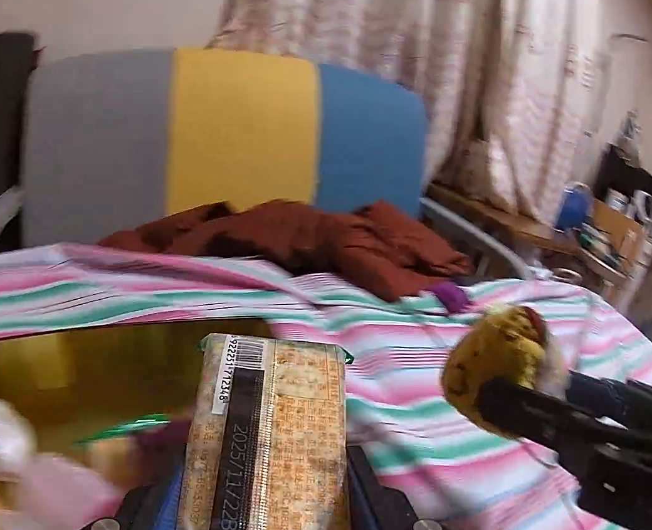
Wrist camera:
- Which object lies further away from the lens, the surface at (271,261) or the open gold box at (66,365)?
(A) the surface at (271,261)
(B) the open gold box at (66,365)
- (A) the surface at (271,261)
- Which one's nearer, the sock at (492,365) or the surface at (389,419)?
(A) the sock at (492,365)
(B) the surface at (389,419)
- (A) the sock at (492,365)
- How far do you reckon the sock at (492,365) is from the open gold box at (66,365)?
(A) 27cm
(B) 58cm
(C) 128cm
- (A) 27cm
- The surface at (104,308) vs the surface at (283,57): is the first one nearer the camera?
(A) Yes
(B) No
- (A) Yes
